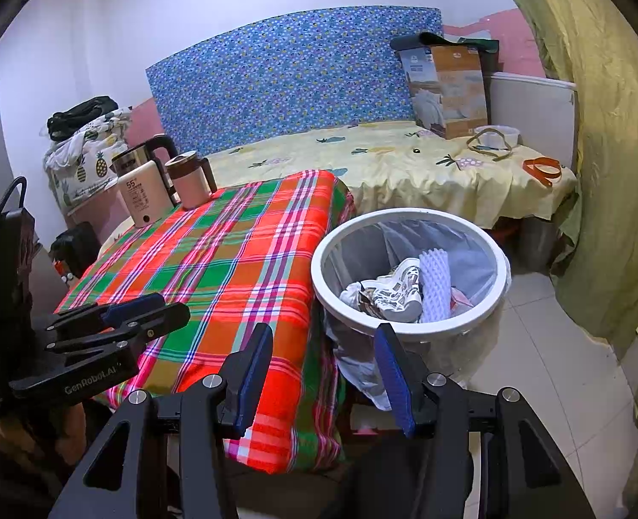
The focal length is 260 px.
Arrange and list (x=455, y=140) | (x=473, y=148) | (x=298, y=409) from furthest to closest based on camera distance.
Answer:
(x=455, y=140) → (x=473, y=148) → (x=298, y=409)

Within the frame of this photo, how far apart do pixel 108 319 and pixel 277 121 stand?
62.85 inches

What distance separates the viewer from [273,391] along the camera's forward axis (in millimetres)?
201

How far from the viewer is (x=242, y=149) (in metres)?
1.428

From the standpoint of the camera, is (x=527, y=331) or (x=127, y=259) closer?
(x=127, y=259)

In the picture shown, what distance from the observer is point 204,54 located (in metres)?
1.160

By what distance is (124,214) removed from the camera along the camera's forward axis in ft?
3.543

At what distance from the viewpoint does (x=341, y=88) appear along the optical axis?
133.8 cm

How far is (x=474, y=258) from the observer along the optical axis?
318mm

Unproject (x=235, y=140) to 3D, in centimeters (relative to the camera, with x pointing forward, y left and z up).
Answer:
(152.6, 53.9, 77.4)

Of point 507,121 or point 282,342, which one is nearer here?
point 282,342

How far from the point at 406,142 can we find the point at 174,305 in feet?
3.822

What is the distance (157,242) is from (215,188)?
0.197 m

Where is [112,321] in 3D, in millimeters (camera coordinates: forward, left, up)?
(154, 161, -47)

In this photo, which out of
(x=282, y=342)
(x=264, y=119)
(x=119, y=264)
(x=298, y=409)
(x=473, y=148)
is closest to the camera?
(x=298, y=409)

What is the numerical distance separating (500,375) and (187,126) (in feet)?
6.790

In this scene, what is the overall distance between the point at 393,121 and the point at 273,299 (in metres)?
1.557

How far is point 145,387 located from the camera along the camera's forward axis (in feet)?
0.680

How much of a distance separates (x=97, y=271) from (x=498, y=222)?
4.293 feet

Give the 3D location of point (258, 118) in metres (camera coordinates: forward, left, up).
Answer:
(1.449, 0.378, 0.880)

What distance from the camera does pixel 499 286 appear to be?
0.749ft

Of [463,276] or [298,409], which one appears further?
[463,276]

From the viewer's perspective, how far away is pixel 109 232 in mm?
1092
